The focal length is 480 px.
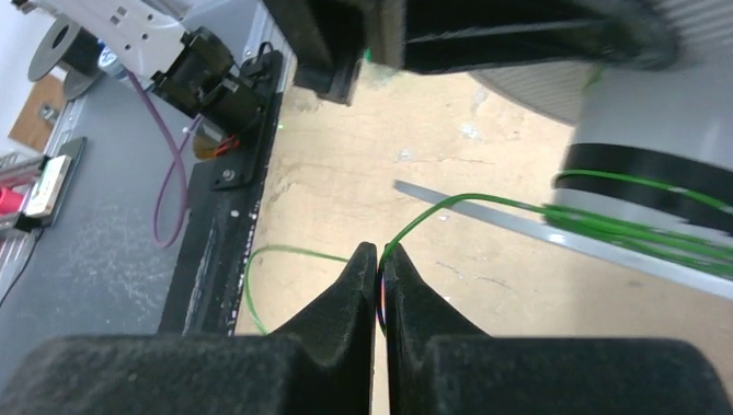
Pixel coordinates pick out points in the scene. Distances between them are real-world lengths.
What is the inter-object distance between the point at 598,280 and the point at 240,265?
0.357 meters

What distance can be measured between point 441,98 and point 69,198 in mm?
644

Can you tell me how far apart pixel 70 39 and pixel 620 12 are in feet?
3.231

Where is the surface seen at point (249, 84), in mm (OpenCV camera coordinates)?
(-151, -158, 617)

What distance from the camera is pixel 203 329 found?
50.9 centimetres

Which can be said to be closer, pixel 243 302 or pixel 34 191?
pixel 243 302

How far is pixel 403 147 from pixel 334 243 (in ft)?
0.383

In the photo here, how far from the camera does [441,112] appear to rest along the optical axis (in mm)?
463

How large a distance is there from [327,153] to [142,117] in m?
0.402

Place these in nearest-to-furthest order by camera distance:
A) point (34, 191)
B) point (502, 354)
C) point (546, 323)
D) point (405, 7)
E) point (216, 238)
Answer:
point (502, 354)
point (405, 7)
point (546, 323)
point (216, 238)
point (34, 191)

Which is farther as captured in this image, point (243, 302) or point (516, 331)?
point (243, 302)

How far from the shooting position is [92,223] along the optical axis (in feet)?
2.336

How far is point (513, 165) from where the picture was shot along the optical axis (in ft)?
1.311

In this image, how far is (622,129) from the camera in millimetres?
147

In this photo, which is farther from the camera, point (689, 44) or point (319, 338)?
point (689, 44)

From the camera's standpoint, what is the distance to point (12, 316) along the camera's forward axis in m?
0.719

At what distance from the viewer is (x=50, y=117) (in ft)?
8.798

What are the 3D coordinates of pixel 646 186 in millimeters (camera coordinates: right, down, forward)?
(84, -6, 139)

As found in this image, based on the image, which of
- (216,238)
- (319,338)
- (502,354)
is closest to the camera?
(502,354)

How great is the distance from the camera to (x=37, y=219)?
783mm

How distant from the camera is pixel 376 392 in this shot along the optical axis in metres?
0.108

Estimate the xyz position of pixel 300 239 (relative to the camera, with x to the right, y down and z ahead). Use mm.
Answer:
(-67, 33, 494)

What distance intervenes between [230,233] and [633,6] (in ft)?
1.634
